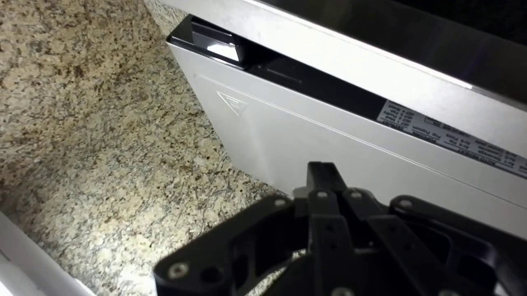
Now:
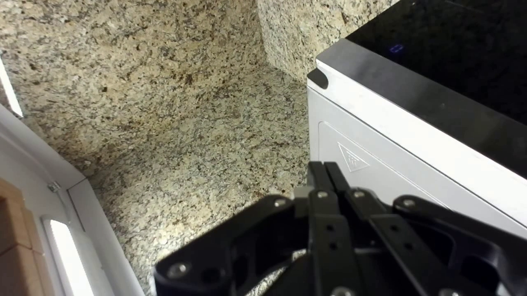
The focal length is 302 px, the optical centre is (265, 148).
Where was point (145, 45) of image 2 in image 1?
[8, 43]
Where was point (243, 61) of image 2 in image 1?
[135, 39]
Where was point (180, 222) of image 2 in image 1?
[112, 218]
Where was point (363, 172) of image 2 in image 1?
[247, 113]
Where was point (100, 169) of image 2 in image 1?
[8, 192]
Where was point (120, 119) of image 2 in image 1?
[10, 133]
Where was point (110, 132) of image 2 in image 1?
[4, 151]
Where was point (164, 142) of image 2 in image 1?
[73, 145]
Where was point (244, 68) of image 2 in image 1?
[139, 46]
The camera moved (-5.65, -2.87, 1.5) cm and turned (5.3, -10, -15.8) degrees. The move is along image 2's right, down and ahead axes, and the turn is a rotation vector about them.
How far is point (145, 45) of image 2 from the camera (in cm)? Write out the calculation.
In image 1: (8, 43)
Lens distortion: small
Corrected for the turn = (8, 43) rotated by (-5.3, 10, 15.8) degrees = (122, 33)
Shift in x = 122 - 145 = -23 px
Pixels from centre = 122 - 265 = -143 px
Depth = (focal length × move right - pixels from centre × move ahead) / shift = (302 × (-5.65) - (-143) × 1.5) / (-23) = (-1706.3 - (-214.5)) / (-23) = -1491.8 / (-23) = 64.9 cm
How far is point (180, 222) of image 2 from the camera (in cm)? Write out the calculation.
In image 1: (112, 218)
Lens distortion: small
Corrected for the turn = (112, 218) rotated by (-5.3, 10, 15.8) degrees = (155, 206)
Shift in x = 155 - 180 = -25 px
Pixels from centre = 155 - 265 = -110 px
Depth = (focal length × move right - pixels from centre × move ahead) / shift = (302 × (-5.65) - (-110) × 1.5) / (-25) = (-1706.3 - (-165)) / (-25) = -1541.3 / (-25) = 61.7 cm
